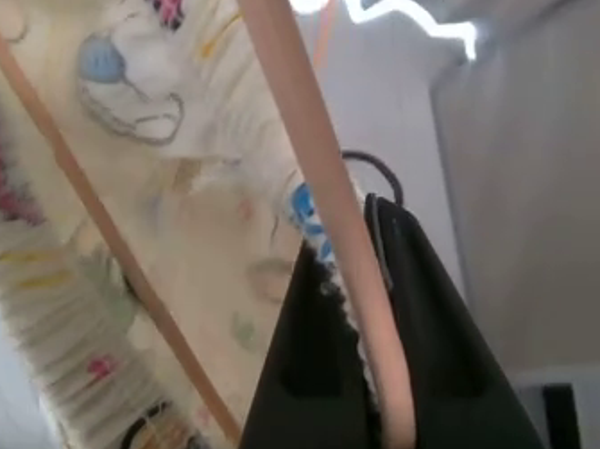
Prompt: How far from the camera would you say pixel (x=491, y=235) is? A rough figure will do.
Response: 4 feet

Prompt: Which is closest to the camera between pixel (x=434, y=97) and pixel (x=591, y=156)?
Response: pixel (x=591, y=156)

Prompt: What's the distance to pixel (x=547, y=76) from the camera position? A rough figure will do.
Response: 4 feet

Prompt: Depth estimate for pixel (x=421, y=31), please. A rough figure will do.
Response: 5 feet

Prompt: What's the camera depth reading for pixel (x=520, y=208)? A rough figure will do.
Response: 4 feet

